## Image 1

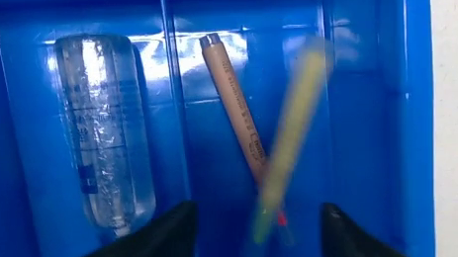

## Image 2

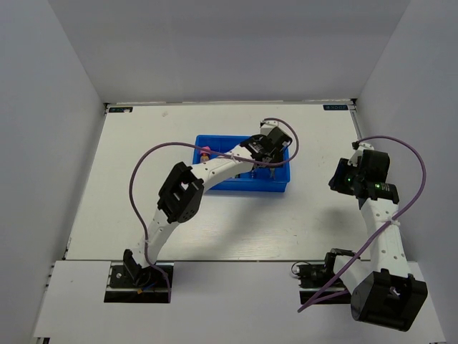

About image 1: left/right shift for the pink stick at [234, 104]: 14 mm to the left
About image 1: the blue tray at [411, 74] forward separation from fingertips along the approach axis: 34 mm
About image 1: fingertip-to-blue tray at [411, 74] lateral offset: 57 mm to the right
